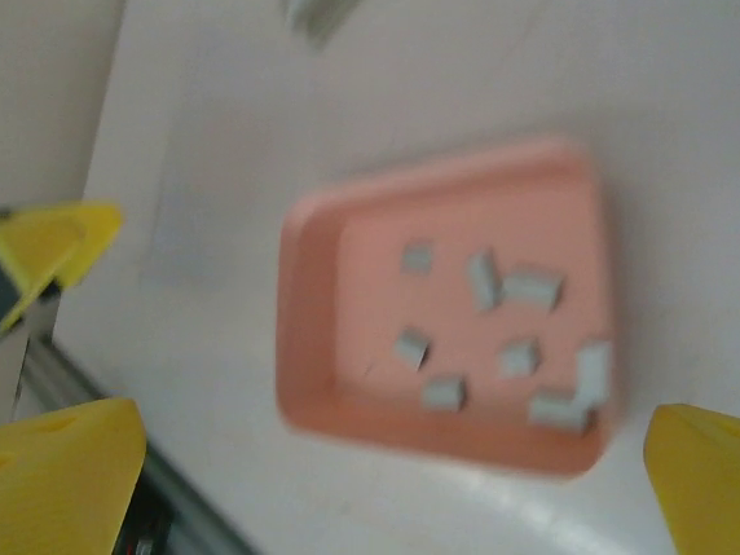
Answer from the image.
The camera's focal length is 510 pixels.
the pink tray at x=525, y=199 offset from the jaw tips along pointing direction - 0.163 m.
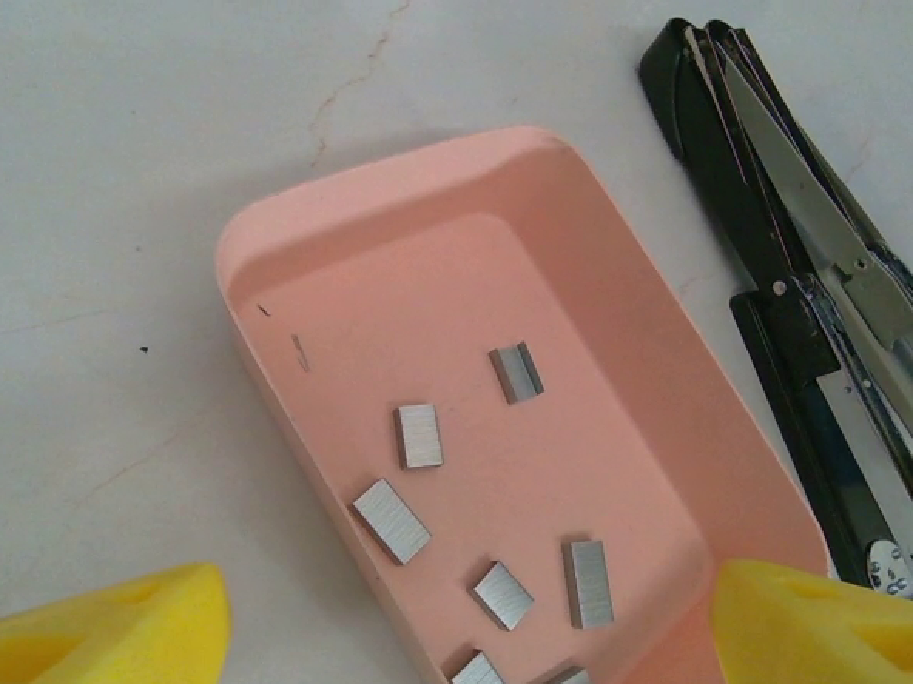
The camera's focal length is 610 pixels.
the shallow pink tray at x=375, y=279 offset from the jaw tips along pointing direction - 0.130 m.
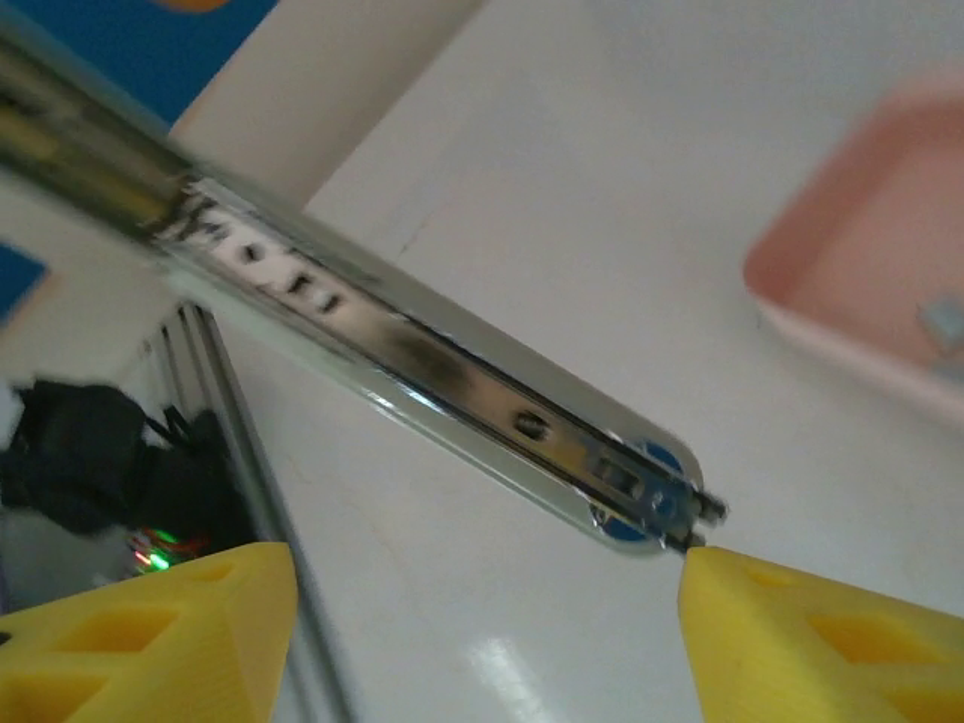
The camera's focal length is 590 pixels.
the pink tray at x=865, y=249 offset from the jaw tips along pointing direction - 0.201 m.
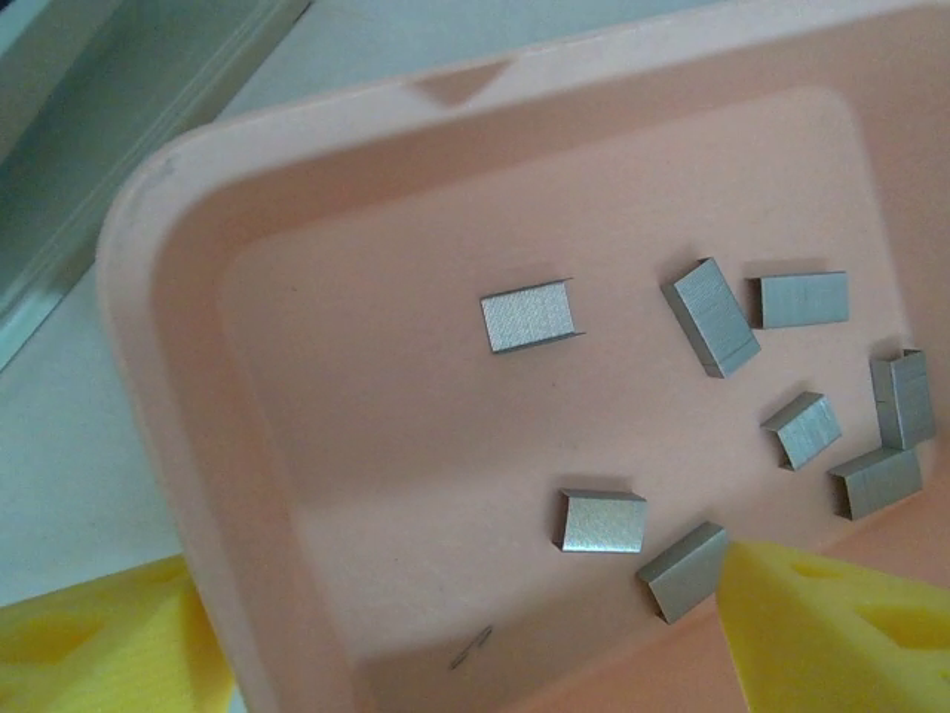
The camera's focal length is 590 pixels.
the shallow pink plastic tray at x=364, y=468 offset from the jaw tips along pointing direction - 0.030 m.
